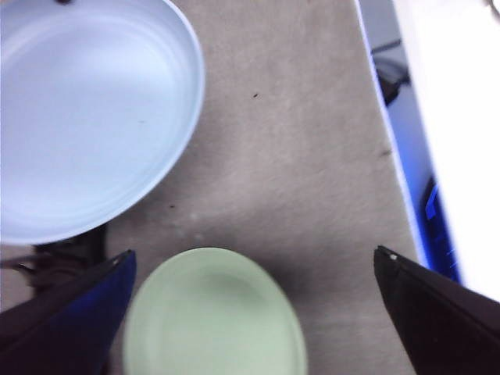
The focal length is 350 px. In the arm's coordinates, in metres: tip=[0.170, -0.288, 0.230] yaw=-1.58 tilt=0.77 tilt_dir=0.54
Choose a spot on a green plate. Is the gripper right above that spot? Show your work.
Green plate: at (208, 314)
Going straight down, the gripper lands at: (368, 276)
Offset right in the picture ≈ -0.164 m
Offset up in the picture ≈ -0.035 m
Picture right, in the arm's axes = (cos(yaw), sin(yaw)) = (cos(-1.58), sin(-1.58)) = (-0.009, -1.000)
Picture up, in the arm's axes = (-sin(yaw), cos(yaw)) = (1.000, -0.009)
Move = offset right × picture right + offset up × picture up = -0.164 × (-0.009, -1.000) + (-0.035) × (1.000, -0.009) = (-0.034, 0.164) m
Goal = tip + move = (0.170, -0.288) + (-0.034, 0.164) = (0.136, -0.124) m
Distance to move = √((-0.034)² + 0.164²) = 0.167 m
Lined up (within 0.02 m)? 0.167 ≥ 0.02, so no
